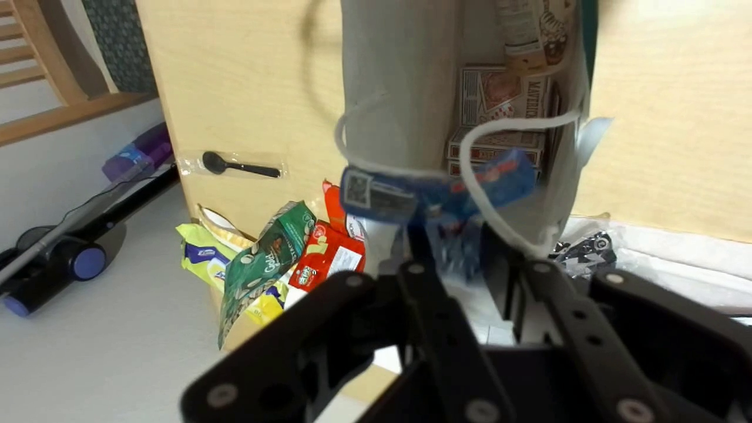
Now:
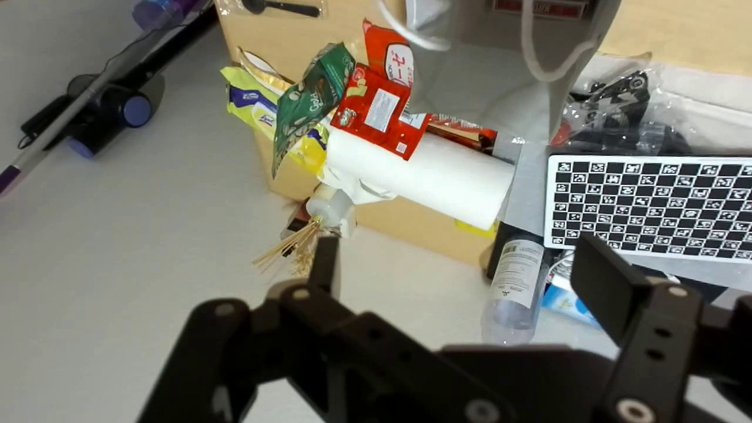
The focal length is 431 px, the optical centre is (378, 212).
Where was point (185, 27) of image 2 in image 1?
[155, 179]
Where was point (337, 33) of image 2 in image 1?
[298, 192]
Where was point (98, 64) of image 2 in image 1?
[57, 216]
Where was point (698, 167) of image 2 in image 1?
hidden
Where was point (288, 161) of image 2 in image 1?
[244, 319]
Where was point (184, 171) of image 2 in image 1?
[130, 328]
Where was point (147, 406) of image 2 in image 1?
on the gripper
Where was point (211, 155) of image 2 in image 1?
[163, 309]
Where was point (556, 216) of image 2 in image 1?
hidden
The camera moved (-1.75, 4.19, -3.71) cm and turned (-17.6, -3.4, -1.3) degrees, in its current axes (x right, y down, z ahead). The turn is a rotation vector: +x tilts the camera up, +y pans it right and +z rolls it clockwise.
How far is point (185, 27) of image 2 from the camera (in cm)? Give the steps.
Same point in image 1: (155, 179)
Lens distortion: small
With the camera's turn undone = (155, 179) rotated by (17.6, 3.4, 1.3) degrees = (174, 36)
Disparity in x = 174 - 185 = -11 px
Pixels from centre = 174 - 378 = -204 px
Depth = (focal length * move right - pixels from centre * move ahead) / disparity = (431 * (-1.75) - (-204) * (-3.71)) / (-11) = (-754.25 - 756.84) / (-11) = -1511.09 / (-11) = 137.4 cm
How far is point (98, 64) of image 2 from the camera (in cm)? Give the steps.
Same point in image 1: (57, 216)
Lens distortion: small
With the camera's turn undone = (57, 216) rotated by (17.6, 3.4, 1.3) degrees = (83, 75)
Disparity in x = 83 - 98 = -15 px
Pixels from centre = 83 - 378 = -295 px
Depth = (focal length * move right - pixels from centre * move ahead) / disparity = (431 * (-1.75) - (-295) * (-3.71)) / (-15) = (-754.25 - 1094.45) / (-15) = -1848.7 / (-15) = 123.2 cm
